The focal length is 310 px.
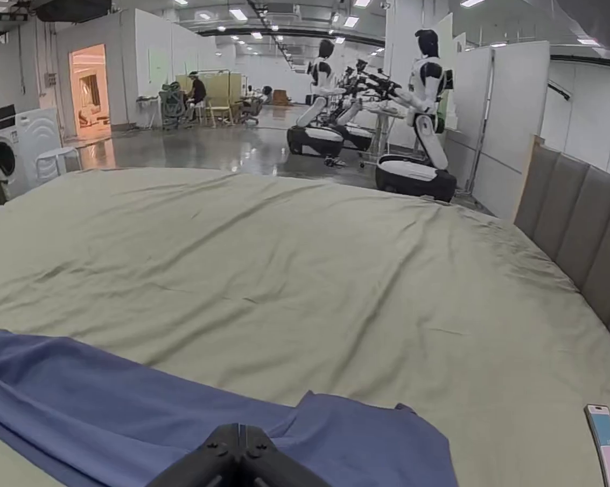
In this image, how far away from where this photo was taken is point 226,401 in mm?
274

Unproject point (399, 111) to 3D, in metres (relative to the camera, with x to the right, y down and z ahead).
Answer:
(1.235, -1.677, 3.648)

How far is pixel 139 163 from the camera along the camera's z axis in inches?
137.06

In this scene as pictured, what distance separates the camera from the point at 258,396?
0.958ft

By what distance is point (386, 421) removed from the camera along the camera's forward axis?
271mm

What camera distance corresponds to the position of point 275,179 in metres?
1.075

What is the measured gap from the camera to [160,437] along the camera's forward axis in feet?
0.714

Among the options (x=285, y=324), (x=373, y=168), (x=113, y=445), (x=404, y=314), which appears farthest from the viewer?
(x=373, y=168)

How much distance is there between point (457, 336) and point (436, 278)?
0.173 metres

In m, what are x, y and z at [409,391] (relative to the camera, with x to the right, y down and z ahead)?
(0.134, 0.170, 0.331)

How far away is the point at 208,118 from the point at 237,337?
24.804 ft

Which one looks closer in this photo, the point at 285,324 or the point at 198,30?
the point at 285,324

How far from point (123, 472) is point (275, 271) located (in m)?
0.387

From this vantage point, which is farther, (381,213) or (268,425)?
(381,213)

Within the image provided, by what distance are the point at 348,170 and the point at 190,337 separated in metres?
3.490

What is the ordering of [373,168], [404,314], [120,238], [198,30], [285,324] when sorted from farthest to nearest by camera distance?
[198,30], [373,168], [120,238], [404,314], [285,324]

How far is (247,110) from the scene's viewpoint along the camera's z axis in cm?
738.4

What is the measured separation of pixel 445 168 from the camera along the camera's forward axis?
2587 mm

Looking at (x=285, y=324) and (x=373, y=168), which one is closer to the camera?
(x=285, y=324)

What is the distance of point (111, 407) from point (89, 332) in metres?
0.137

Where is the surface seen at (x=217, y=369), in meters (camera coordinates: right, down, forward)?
(-0.096, 0.141, 0.314)

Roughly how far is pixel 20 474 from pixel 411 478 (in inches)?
14.59

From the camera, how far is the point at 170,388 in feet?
0.892
